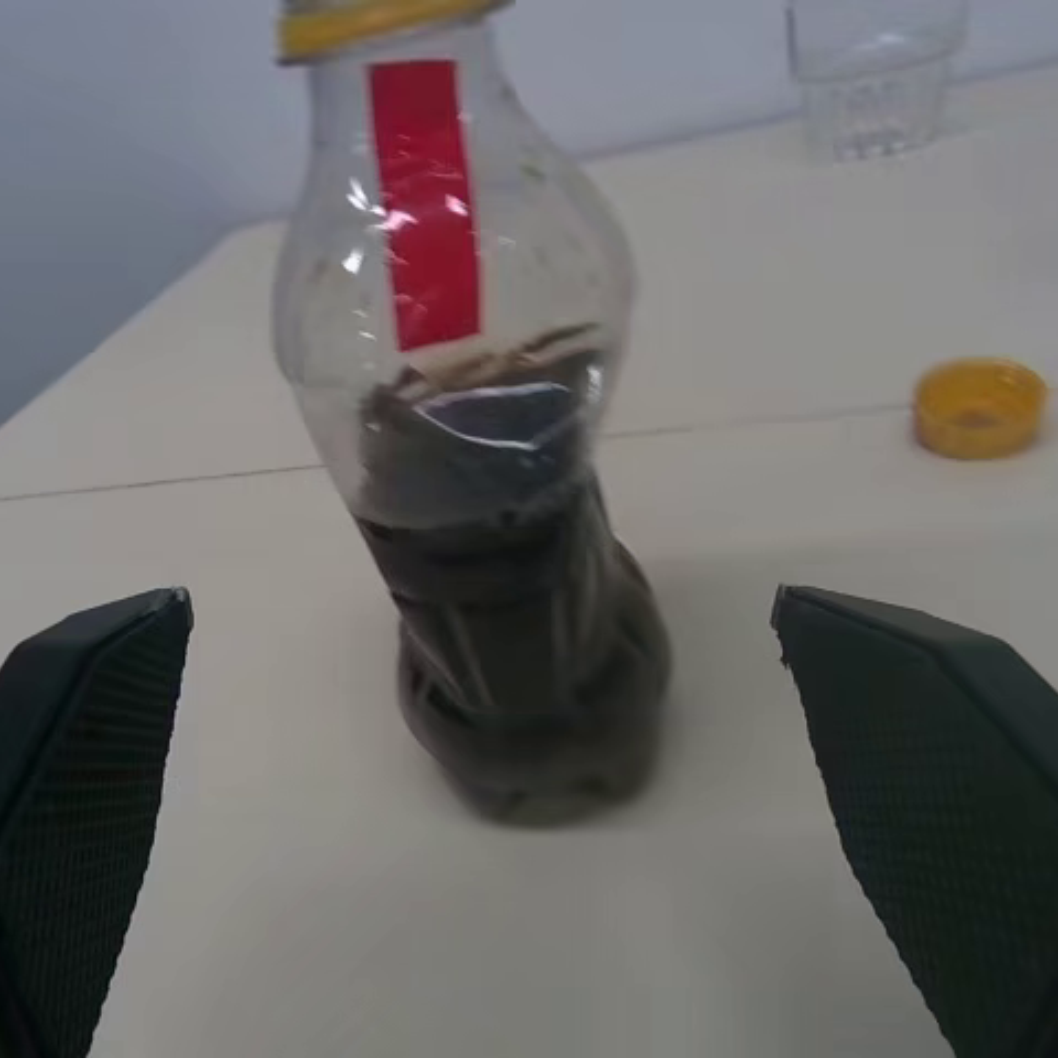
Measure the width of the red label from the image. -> 13 mm.
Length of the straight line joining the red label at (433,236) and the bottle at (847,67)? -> 459 mm.
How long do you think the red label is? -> 39 mm.
